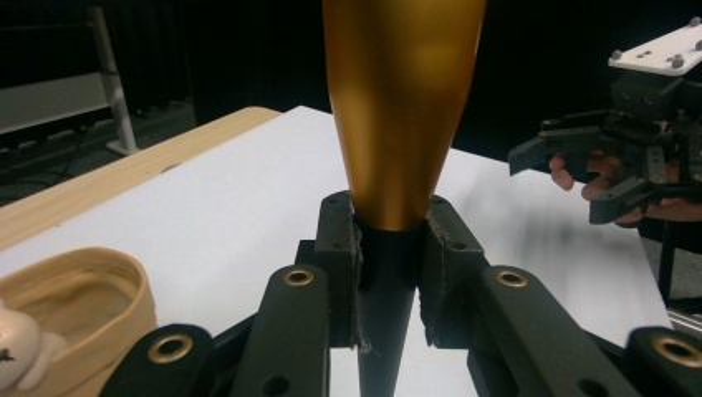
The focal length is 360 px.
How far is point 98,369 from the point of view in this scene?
154mm

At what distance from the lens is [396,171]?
0.08m

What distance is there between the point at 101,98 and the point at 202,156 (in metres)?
1.53

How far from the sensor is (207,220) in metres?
0.34

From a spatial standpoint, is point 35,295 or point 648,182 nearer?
point 35,295

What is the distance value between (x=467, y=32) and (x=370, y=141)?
2.6 centimetres

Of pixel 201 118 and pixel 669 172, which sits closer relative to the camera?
pixel 669 172

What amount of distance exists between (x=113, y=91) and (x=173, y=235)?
1585mm

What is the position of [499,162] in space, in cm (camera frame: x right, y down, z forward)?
(21.4, -5.0, 50.9)

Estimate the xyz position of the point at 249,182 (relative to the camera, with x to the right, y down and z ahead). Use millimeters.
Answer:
(-112, -17, 403)

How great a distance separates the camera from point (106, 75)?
1.51 m

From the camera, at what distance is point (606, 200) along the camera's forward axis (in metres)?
0.24

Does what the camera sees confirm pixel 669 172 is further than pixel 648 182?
Yes

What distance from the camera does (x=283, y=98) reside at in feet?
4.37

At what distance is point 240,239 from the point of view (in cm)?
32.5

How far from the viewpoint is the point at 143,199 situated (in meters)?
0.36

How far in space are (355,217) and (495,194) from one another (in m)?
0.39
